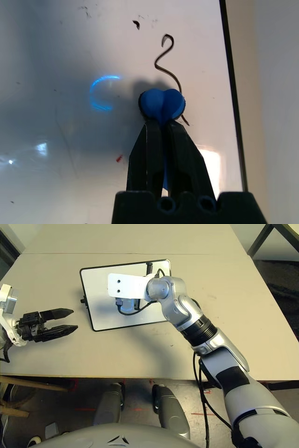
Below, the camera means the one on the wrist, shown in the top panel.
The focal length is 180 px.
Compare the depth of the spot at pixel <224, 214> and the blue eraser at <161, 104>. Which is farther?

The blue eraser at <161, 104>, by depth.

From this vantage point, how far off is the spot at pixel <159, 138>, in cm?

Around 9.5 centimetres.

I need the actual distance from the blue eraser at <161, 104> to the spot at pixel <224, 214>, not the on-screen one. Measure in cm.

Straight line: 7.6 centimetres.

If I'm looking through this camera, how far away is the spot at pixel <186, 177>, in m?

Around 0.079 metres.

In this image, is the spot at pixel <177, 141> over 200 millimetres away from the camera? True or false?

false

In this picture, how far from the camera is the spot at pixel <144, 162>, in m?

Maybe 0.084 metres.

